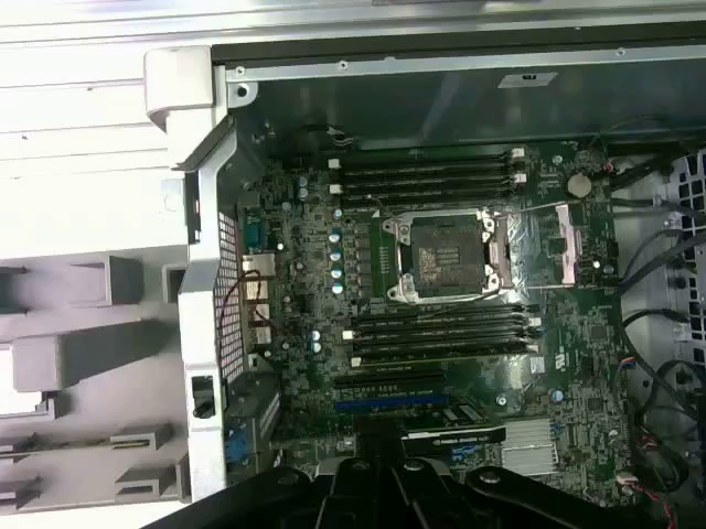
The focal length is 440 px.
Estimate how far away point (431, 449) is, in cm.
28.5
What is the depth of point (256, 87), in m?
0.21
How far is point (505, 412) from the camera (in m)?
0.36
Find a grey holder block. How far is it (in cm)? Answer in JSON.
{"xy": [50, 363], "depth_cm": 22.5}
